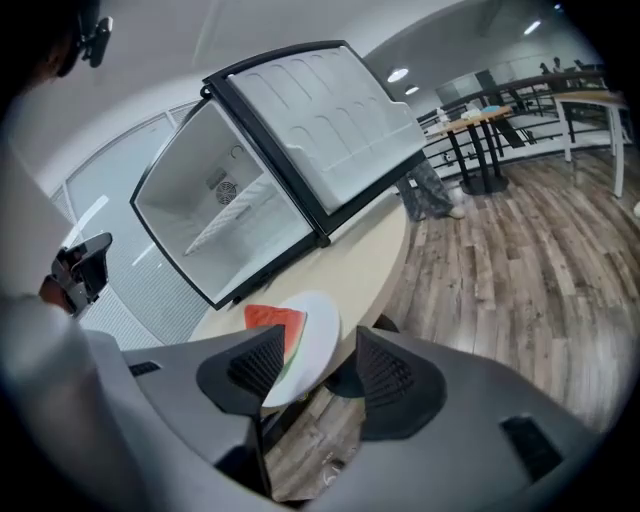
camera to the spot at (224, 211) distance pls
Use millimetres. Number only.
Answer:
353
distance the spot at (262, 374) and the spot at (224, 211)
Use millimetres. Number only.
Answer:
403
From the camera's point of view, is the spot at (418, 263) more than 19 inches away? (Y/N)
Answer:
Y
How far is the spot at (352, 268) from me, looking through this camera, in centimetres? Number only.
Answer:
22.7
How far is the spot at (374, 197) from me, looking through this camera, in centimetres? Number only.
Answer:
32.3
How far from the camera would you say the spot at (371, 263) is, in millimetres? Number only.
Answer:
208
